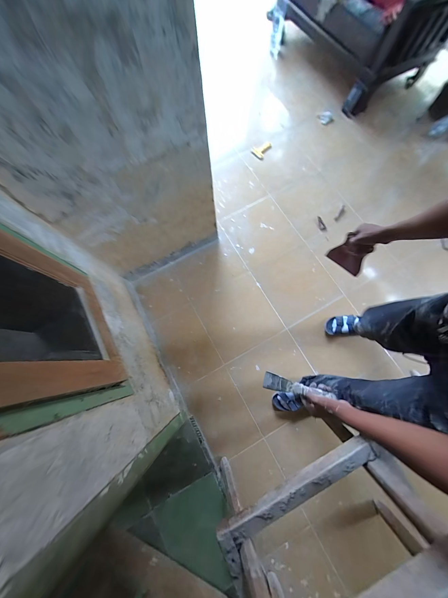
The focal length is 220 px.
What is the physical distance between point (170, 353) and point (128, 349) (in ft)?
1.214

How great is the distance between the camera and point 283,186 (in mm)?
1441

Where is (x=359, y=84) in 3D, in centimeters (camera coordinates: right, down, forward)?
(93.0, -147.4, 152.5)

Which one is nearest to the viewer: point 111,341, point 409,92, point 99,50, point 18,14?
point 18,14

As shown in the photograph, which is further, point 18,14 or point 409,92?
point 409,92

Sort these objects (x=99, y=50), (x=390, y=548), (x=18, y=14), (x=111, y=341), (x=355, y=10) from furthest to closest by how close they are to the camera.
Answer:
1. (x=355, y=10)
2. (x=390, y=548)
3. (x=111, y=341)
4. (x=99, y=50)
5. (x=18, y=14)

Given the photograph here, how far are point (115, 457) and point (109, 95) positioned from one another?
83.2 centimetres

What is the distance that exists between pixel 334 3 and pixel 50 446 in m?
2.686

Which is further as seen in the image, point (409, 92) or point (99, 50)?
point (409, 92)

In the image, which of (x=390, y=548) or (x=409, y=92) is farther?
(x=409, y=92)

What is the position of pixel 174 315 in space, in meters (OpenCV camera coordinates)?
(-0.280, 0.095, 1.246)

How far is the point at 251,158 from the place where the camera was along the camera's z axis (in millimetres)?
1442

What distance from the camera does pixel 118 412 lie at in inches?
23.64

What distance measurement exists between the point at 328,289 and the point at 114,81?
1209mm

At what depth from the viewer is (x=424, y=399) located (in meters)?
0.501

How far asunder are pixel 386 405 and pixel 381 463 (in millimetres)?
182

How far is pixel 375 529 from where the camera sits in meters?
0.930

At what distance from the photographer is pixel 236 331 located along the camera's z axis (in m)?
1.214

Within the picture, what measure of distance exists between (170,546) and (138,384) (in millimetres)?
773

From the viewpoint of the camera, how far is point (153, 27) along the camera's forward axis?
457 mm

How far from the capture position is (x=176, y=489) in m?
1.004

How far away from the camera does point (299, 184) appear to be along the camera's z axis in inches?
56.47

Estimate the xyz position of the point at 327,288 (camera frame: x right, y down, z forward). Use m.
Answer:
(0.585, -0.059, 1.257)
